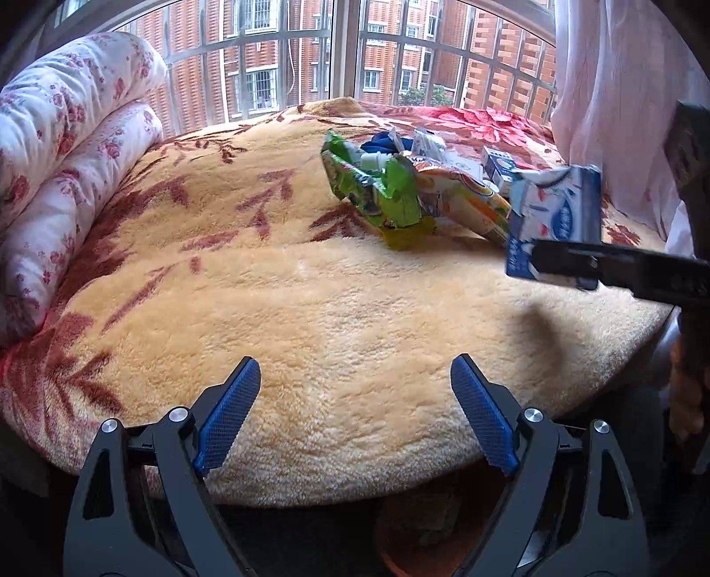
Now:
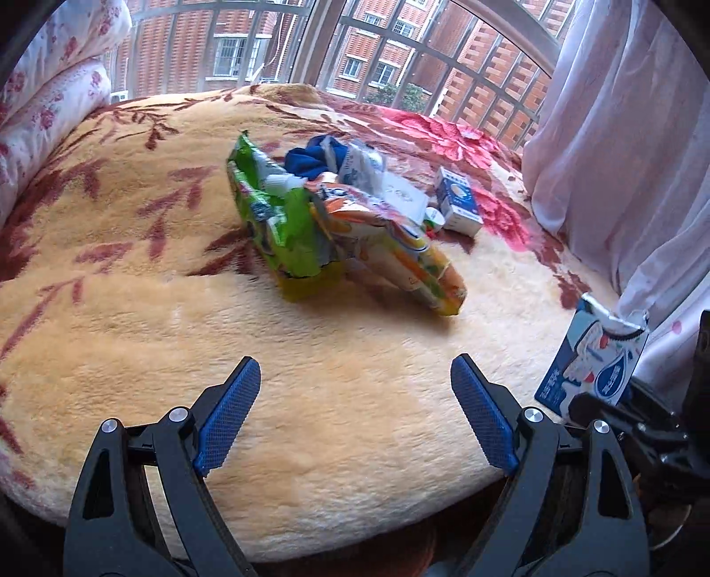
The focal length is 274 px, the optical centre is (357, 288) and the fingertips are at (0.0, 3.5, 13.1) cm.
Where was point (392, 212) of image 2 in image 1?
[461, 171]
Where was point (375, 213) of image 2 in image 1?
[449, 170]
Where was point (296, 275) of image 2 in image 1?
[400, 226]
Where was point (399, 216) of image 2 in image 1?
[467, 173]
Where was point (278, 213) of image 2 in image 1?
[377, 180]
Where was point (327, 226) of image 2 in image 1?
[417, 183]
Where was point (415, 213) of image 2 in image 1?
[476, 178]
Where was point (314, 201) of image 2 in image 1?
[406, 165]
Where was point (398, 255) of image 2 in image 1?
[472, 201]
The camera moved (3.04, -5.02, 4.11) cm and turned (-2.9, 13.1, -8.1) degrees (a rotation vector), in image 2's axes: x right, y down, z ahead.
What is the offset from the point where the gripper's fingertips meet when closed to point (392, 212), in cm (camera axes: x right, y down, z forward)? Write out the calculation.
Same point in image 1: (461, 171)
Lens distortion: too large to triangulate
Estimated depth ≈ 17.3 cm
Right of the camera ≈ 2.3 cm
Down from the camera ≈ -5.0 cm
Offset = (right, down, depth) - fingertips = (2.3, -5.0, 17.3) - (0.0, 3.5, 13.1) = (2.3, -8.5, 4.2) cm
Between the fingers? no
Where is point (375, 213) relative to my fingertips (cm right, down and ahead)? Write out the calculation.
Same point in image 1: (449, 170)
Lens distortion: too large to triangulate
Estimated depth ≈ 16.1 cm
Right of the camera ≈ 1.1 cm
Down from the camera ≈ -4.6 cm
Offset = (right, down, depth) - fingertips = (1.1, -4.6, 16.1) - (0.0, 3.5, 13.1) = (1.1, -8.1, 3.0) cm
Between the fingers? no
